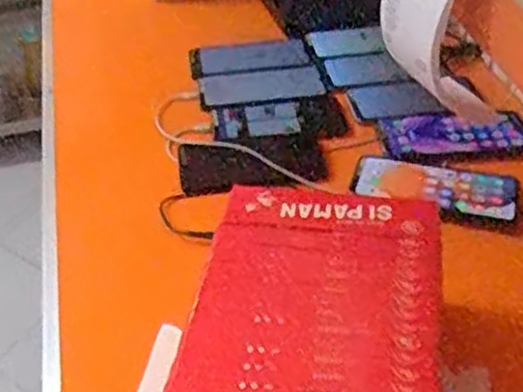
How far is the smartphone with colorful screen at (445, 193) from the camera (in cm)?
79.5
